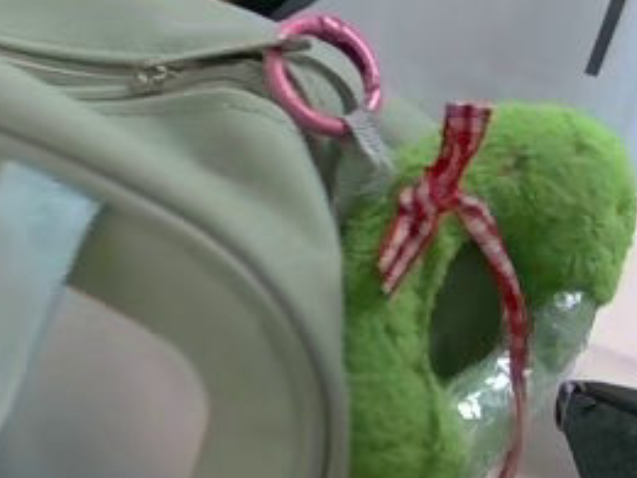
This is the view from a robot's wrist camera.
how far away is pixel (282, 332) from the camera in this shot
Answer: Somewhere near 0.140 m.
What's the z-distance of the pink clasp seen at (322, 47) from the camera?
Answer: The pink clasp seen at (322, 47) sits about 0.192 m away.
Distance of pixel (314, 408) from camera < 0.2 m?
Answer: yep
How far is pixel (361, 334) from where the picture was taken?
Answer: Close to 0.166 m.
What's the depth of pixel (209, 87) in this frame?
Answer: Close to 0.176 m.
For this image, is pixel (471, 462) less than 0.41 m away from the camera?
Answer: yep
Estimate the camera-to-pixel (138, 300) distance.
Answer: Around 0.147 m.
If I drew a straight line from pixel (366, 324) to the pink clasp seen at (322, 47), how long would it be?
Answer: They're about 0.057 m apart.
